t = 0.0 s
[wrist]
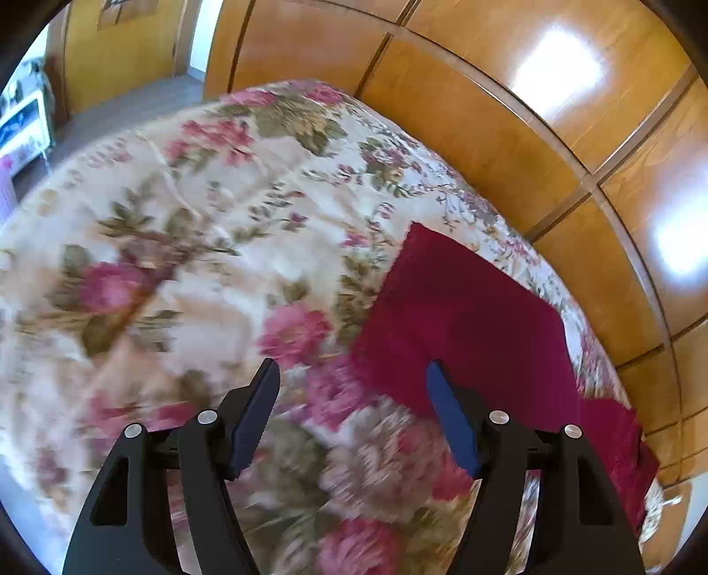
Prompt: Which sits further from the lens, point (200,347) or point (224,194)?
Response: Point (224,194)

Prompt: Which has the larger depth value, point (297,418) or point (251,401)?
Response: Point (297,418)

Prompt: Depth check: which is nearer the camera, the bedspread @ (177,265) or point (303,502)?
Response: Point (303,502)

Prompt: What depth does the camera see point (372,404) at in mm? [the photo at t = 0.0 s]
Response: About 144 mm

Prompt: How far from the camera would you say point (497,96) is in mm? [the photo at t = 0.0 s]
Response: About 267 mm

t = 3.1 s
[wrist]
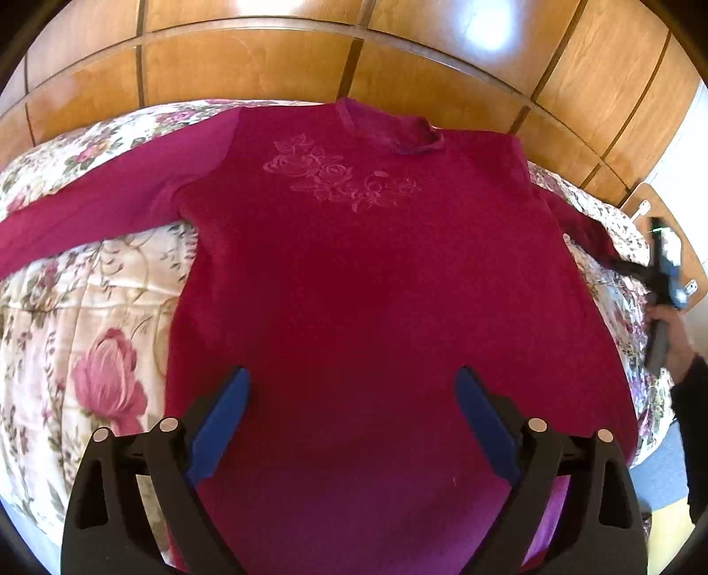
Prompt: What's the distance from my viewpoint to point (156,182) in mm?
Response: About 172 mm

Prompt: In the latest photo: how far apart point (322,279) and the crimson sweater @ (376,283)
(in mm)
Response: About 34 mm

